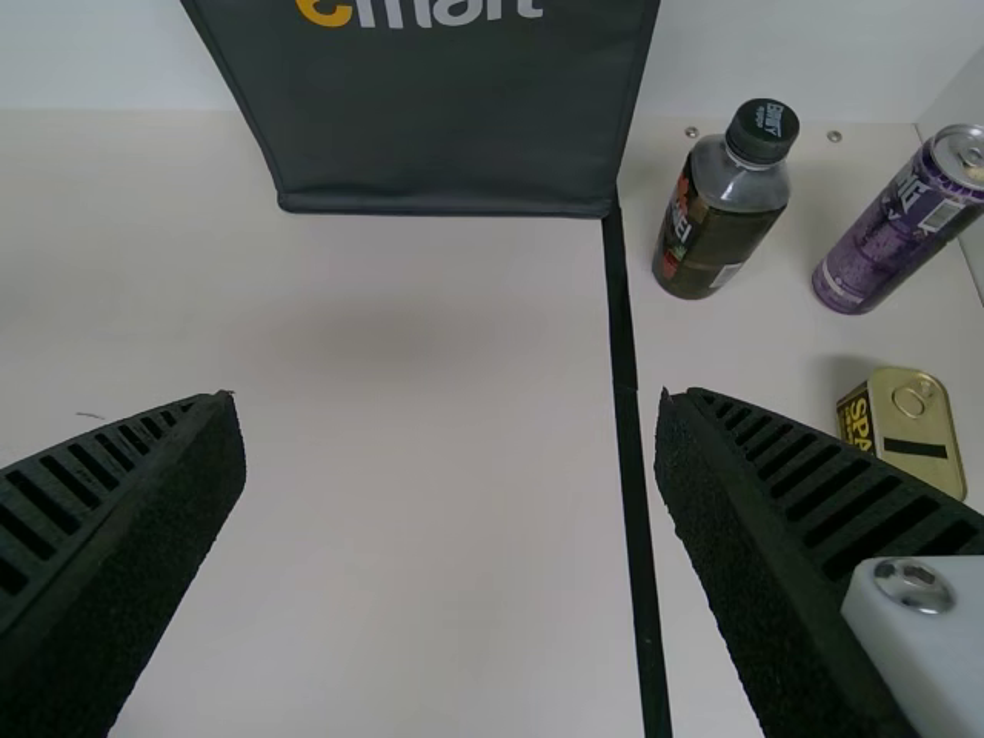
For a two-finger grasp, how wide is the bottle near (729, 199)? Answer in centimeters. 7.2 cm
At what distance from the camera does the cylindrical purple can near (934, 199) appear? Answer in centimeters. 38.3 cm
